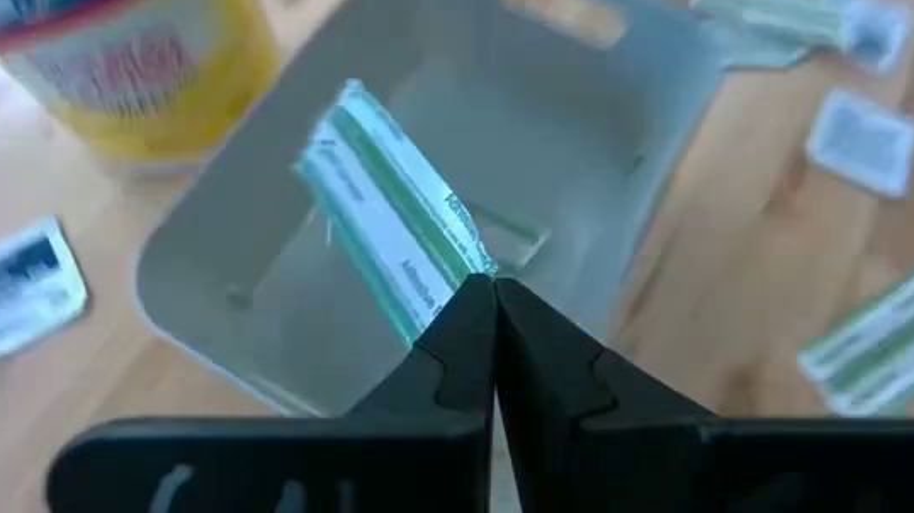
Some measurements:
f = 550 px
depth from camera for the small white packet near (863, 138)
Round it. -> 11 in
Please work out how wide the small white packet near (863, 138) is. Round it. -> 2 in
